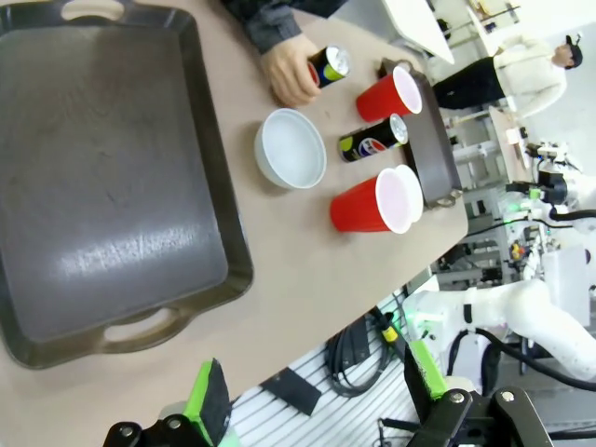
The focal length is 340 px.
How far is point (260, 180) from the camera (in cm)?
48.6
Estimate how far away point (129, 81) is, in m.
0.347
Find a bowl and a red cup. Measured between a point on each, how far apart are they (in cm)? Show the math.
Bowl: at (291, 153), depth ≈ 49.9 cm
Red cup: at (375, 205), depth ≈ 48.5 cm
Gap in the image plane ≈ 14.8 cm
Depth gap = 49.9 - 48.5 = 1.4 cm
Distance = sqrt(gap in the image plane^2 + depth gap^2) = sqrt(14.8^2 + 1.4^2) = 14.9 cm
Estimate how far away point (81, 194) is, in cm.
29.5
